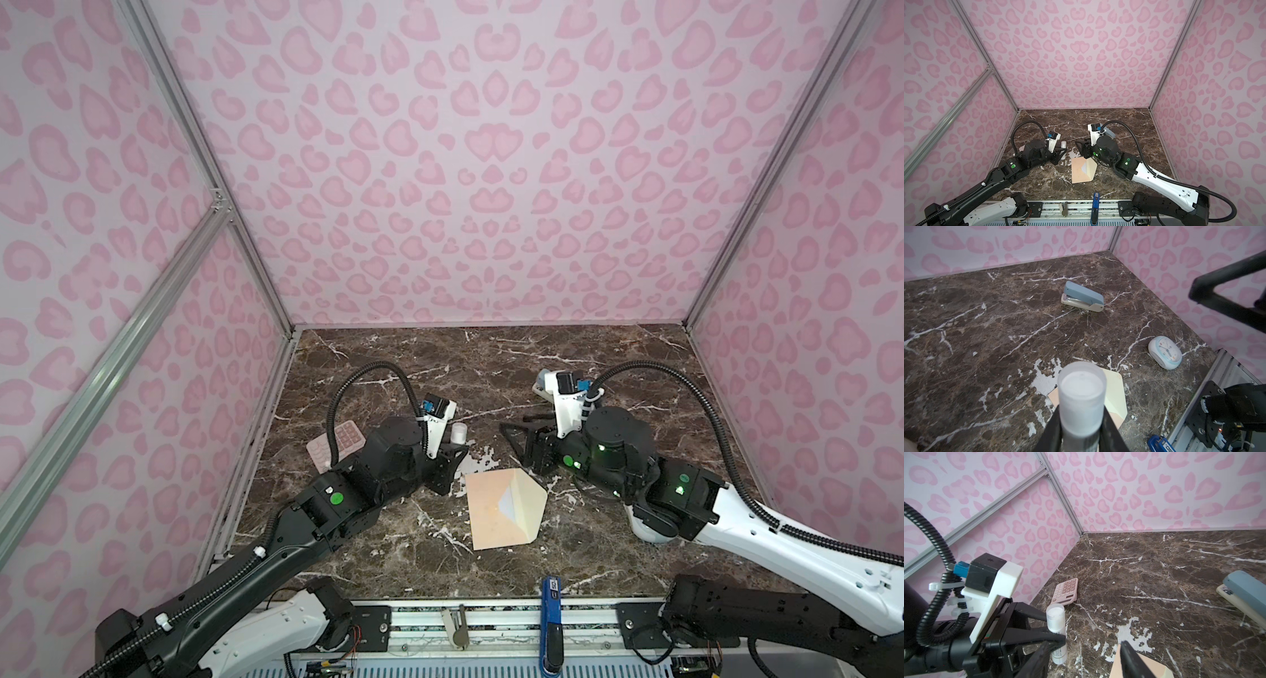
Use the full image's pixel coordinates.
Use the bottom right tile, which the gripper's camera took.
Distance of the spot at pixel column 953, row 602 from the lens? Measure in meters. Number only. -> 0.136
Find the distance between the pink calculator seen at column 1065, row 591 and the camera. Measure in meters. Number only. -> 0.545
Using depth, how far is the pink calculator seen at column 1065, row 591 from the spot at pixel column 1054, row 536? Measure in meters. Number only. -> 0.382
